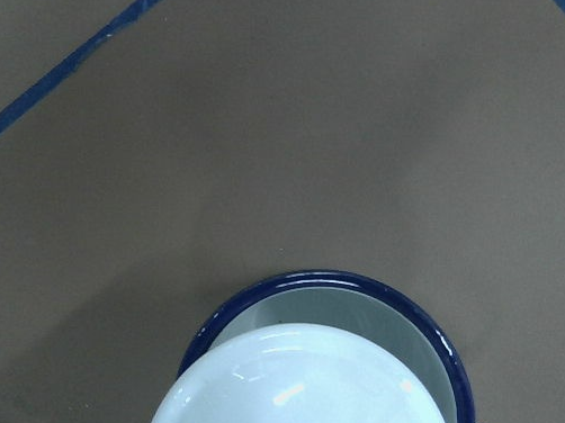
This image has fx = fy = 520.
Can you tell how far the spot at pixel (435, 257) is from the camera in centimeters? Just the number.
28.6
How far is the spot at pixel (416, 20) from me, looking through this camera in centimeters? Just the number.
29.4
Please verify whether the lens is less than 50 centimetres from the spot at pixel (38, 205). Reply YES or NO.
YES
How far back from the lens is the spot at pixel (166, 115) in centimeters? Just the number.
29.7
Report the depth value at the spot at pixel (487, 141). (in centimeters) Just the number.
28.8
